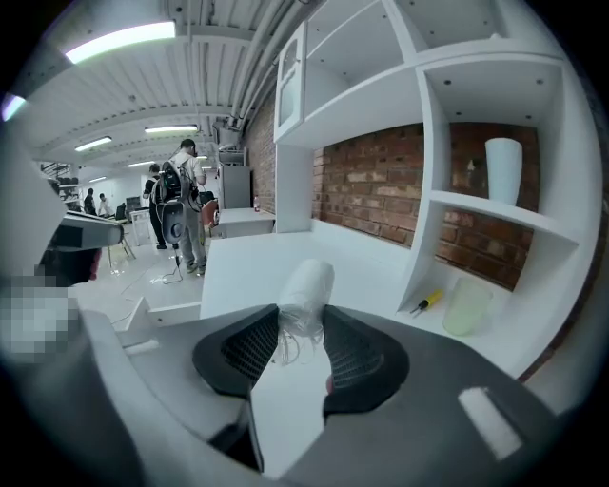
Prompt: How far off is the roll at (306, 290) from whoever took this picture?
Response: 10.4 cm

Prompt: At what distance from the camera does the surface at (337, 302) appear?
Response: 30.4 cm

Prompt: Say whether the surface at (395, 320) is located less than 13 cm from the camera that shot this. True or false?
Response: False

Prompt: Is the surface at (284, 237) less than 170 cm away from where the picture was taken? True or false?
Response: True

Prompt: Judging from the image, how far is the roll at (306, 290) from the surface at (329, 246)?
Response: 57.7 cm

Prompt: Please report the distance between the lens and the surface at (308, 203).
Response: 88.5 cm

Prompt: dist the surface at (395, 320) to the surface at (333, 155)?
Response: 83.1 cm

